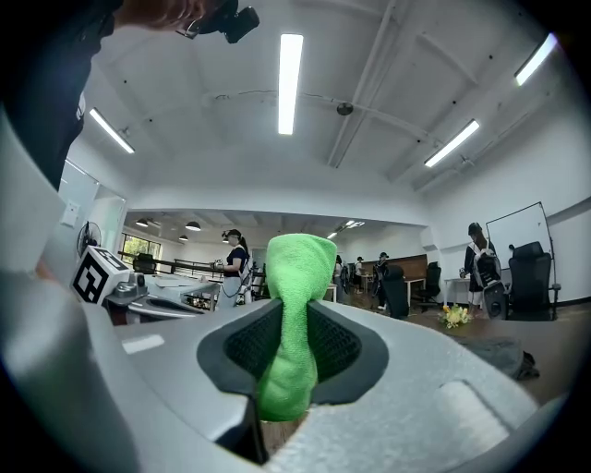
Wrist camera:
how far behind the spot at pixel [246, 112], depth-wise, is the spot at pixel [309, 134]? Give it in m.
0.45 meters

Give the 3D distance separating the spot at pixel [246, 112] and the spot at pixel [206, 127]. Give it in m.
0.92 meters

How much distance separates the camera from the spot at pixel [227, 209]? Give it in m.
2.48 meters

